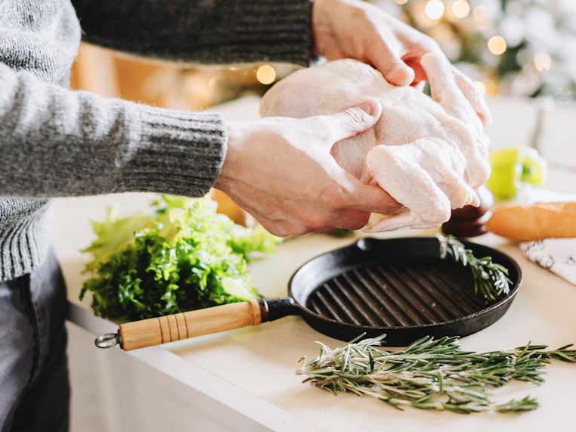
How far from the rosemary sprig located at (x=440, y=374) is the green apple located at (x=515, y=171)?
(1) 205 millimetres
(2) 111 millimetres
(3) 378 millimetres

(3)

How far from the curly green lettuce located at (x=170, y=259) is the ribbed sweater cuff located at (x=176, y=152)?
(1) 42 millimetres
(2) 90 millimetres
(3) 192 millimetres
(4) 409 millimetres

(3)

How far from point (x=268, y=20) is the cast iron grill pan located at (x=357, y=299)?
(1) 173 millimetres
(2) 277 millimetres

(2)

